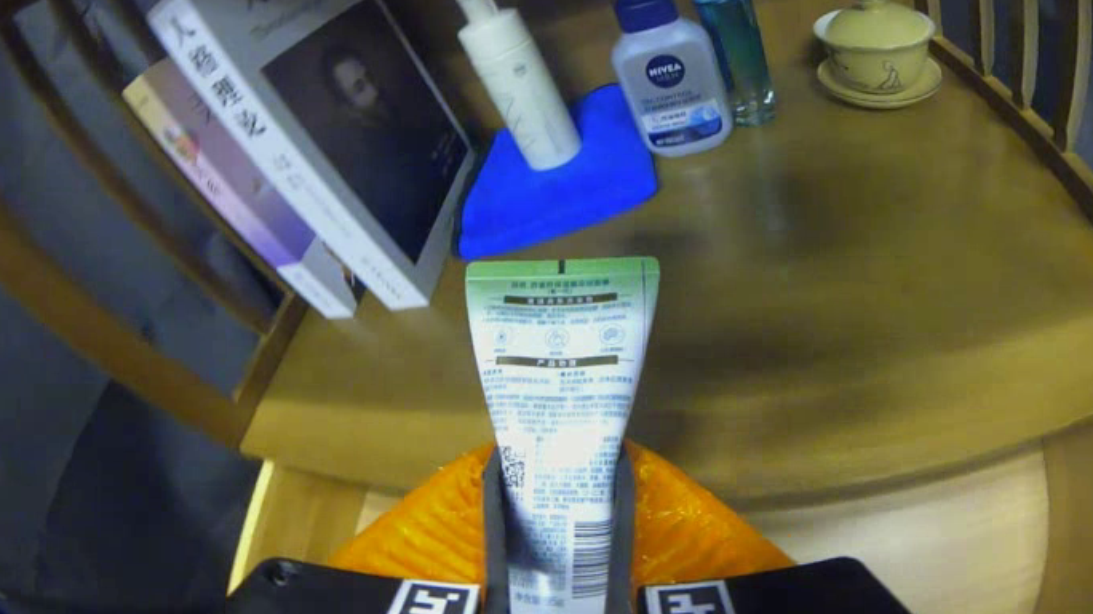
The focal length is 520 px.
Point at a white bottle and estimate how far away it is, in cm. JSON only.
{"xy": [667, 71], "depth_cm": 28.1}
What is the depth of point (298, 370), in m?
0.315
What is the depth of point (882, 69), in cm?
25.7
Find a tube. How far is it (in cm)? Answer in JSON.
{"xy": [561, 315], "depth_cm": 13.3}
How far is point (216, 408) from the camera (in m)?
0.270
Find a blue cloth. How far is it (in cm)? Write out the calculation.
Pixel: (526, 203)
Endpoints: (462, 215), (639, 137)
Apparent span = √((639 − 462)² + (215 − 137)²) = 193 px
Real span ≈ 12.7 cm
Distance = focal length × real span ÷ apparent span = 520 × 12.7 ÷ 193 = 34.2 cm
